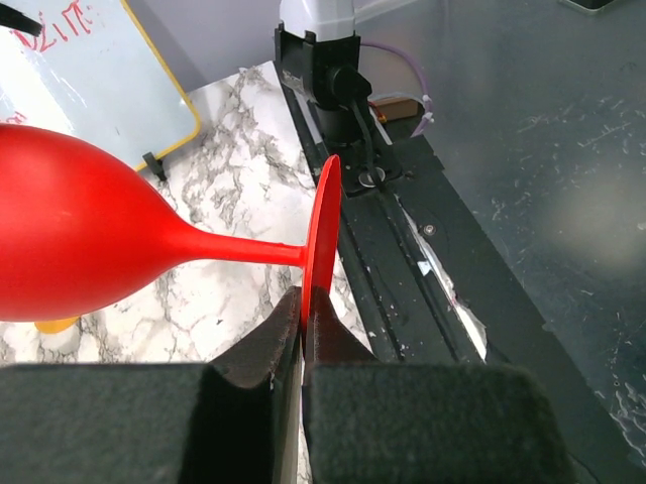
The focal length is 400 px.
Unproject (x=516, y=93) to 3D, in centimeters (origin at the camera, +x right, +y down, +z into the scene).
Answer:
(23.7, -19.2, 48.8)

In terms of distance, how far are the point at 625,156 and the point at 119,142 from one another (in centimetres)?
60.6

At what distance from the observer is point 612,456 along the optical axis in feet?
0.89

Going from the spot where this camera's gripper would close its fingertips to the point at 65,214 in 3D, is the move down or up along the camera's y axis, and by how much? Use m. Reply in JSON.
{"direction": "up", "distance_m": 0.030}

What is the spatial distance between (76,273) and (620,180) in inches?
18.21

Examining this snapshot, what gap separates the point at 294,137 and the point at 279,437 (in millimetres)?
514

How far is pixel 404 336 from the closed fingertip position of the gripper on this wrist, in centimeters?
23.0

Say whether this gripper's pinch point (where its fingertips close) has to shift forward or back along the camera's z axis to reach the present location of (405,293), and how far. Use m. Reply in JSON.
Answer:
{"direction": "forward", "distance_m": 0.230}

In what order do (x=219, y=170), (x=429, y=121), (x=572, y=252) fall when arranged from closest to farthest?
(x=572, y=252)
(x=429, y=121)
(x=219, y=170)

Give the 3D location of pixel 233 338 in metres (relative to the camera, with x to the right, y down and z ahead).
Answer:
(-0.092, 0.091, 0.394)

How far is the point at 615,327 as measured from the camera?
1.043 ft

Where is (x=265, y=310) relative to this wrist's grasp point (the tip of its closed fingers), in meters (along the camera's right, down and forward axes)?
(-0.055, 0.045, 0.254)

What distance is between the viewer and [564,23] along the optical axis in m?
0.54

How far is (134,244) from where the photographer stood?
0.14 metres

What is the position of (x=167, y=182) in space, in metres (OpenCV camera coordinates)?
(-0.224, -0.091, 0.554)

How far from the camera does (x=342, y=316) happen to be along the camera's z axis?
0.38m

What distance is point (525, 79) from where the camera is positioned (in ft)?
1.64

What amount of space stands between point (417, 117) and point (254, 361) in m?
0.49

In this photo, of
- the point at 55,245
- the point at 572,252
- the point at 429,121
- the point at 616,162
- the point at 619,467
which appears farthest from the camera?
the point at 429,121

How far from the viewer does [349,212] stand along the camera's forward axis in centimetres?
44.8

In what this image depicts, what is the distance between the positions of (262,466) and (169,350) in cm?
38.1

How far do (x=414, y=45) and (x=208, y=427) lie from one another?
657 millimetres

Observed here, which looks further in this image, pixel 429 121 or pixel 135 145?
pixel 135 145

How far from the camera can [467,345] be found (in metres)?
0.34

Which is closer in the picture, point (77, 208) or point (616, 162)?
point (77, 208)

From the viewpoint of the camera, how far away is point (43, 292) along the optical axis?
138 millimetres

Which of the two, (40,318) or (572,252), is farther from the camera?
(572,252)
